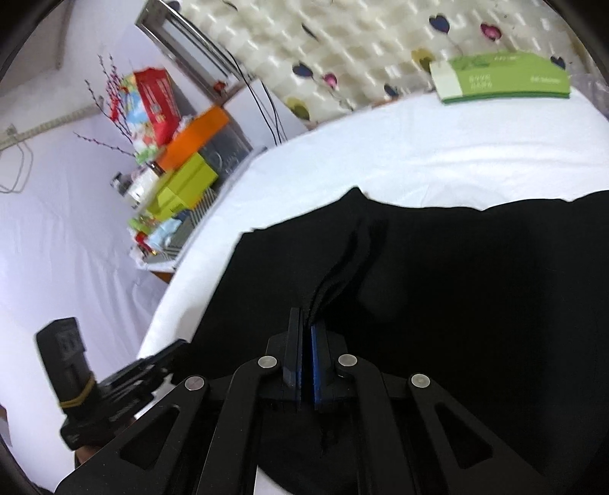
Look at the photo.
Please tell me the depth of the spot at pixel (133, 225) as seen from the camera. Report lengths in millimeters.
668
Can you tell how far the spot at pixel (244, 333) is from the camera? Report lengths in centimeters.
18.7
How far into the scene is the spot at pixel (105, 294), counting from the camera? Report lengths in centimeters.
85.9
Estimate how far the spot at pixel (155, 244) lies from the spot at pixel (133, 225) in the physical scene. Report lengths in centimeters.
25.6
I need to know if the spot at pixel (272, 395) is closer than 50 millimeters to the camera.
no
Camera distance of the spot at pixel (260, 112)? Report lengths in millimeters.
613
